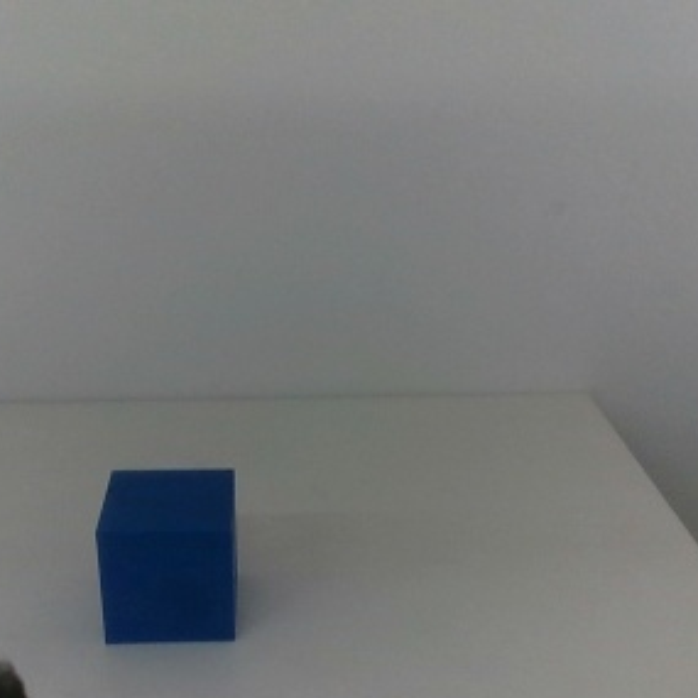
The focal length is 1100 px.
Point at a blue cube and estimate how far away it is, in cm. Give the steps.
Position in the image: (170, 510)
Endpoints: (165, 471), (165, 640)
Span in the image = 640 - 471 = 169 px
Physical span ≈ 6.8 cm
Distance from the camera = focal length * physical span / span in the image = 1100 * 6.8 / 169 = 44.3 cm
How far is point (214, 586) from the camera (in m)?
0.413
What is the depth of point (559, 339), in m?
0.654
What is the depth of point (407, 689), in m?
0.398
